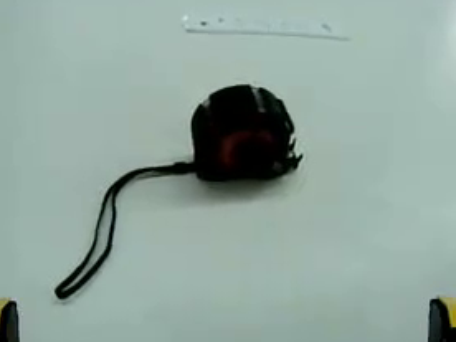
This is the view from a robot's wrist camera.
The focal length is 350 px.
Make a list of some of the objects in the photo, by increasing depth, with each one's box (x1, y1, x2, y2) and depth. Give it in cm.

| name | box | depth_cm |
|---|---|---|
| black tape measure | [55, 84, 302, 299] | 28.3 |
| white power strip | [182, 15, 349, 40] | 53.5 |

